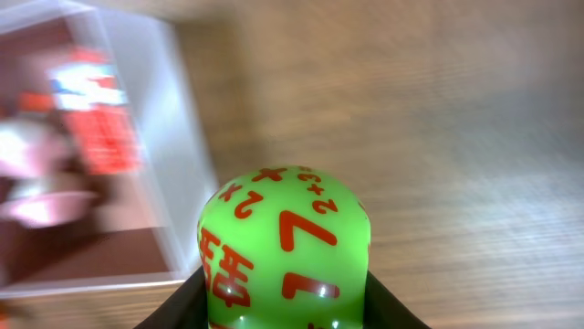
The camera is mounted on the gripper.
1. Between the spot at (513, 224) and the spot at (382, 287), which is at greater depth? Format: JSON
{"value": "spot at (513, 224)"}
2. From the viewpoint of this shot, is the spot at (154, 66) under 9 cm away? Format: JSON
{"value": false}
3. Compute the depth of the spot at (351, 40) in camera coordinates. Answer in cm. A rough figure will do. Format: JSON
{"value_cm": 24}
